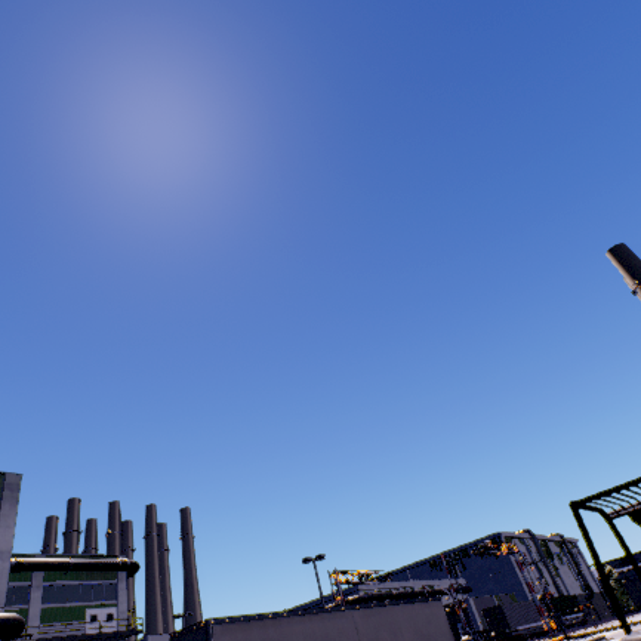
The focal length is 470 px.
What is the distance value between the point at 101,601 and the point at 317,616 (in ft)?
108

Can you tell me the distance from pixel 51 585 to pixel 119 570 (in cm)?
603

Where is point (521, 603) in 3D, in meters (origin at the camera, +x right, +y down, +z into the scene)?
(24.03, 34.74, 58.51)

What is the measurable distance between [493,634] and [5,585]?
51.7m

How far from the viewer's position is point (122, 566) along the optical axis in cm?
4294

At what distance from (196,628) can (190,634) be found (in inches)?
17.8

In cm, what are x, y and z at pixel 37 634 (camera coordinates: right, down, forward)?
(-2361, 2626, 3595)

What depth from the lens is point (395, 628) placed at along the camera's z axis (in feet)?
73.0

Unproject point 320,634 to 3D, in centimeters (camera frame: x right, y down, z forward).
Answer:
(-10, 1302, 1894)

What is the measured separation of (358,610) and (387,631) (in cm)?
188

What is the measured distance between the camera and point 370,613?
21.6 metres

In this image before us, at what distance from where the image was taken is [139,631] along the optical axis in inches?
1545

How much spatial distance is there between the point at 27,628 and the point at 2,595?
1764 cm

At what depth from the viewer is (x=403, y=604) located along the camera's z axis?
2358 centimetres

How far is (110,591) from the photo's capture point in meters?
42.4

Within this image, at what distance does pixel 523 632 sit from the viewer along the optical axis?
54449 millimetres

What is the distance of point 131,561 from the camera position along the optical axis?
144 feet

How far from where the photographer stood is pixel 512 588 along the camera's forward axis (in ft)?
261
